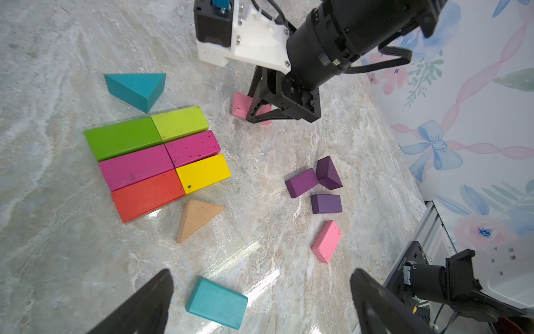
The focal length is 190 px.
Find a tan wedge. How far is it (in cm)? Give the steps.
Pixel: (196, 220)
Endpoints: (185, 204), (202, 226)
Apparent size = √((202 − 185)² + (226 − 204)²) = 28 px
Actual size ≈ 2.8 cm
Depth = focal length × actual size ÷ apparent size = 190 × 2.8 ÷ 28 = 19.0 cm
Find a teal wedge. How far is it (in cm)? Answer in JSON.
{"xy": [138, 88], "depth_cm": 19.7}
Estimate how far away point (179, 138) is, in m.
0.225
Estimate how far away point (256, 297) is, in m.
0.234
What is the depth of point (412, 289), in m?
0.381
